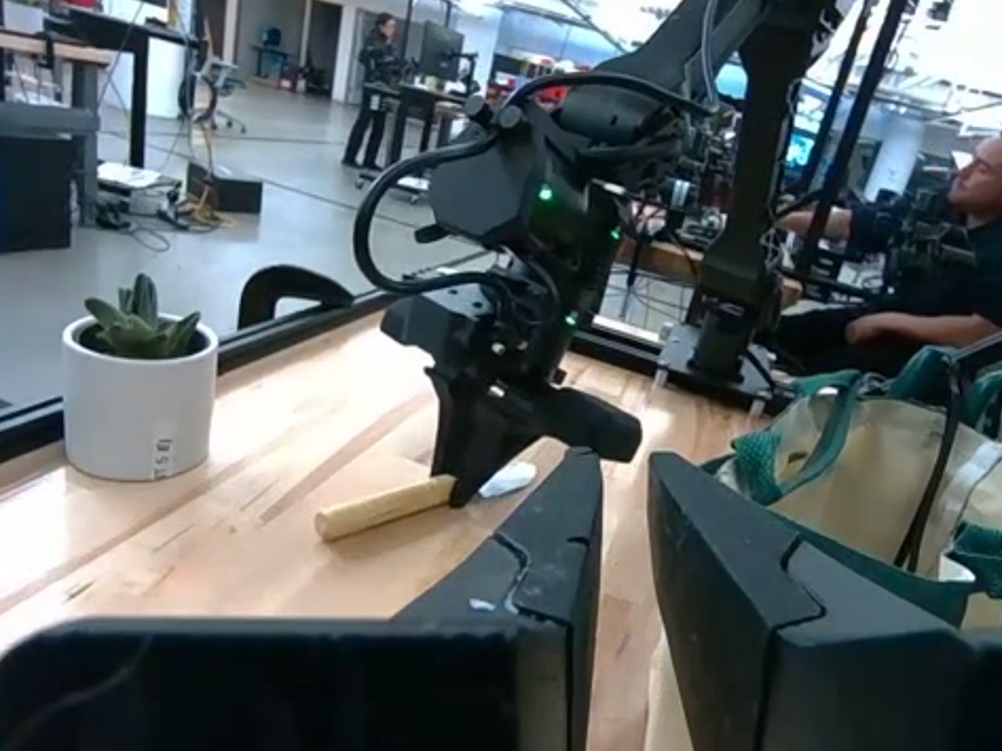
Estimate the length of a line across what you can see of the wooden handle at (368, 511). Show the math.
Real size: about 8.9 cm
Edges: (315, 529), (452, 484)
Apparent size = sqrt((452 - 315)^2 + (529 - 484)^2) = 144 px
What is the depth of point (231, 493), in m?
0.395
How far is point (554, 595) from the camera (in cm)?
6.3
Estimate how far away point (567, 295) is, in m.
0.404
